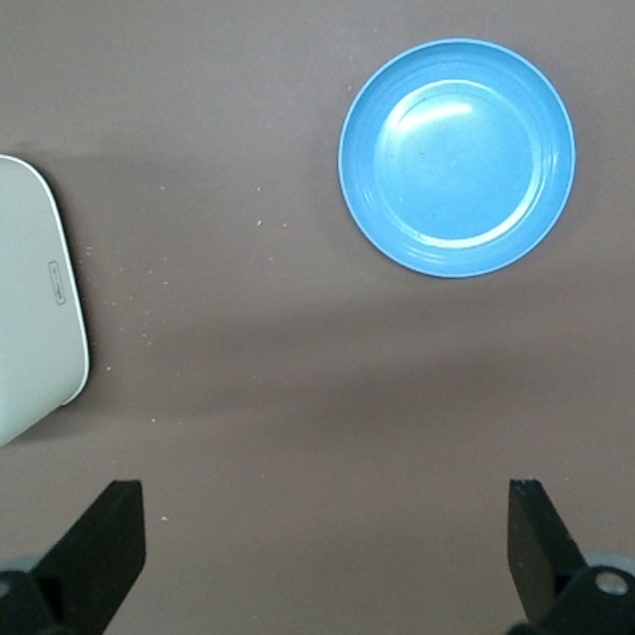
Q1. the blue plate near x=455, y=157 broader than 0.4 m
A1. No.

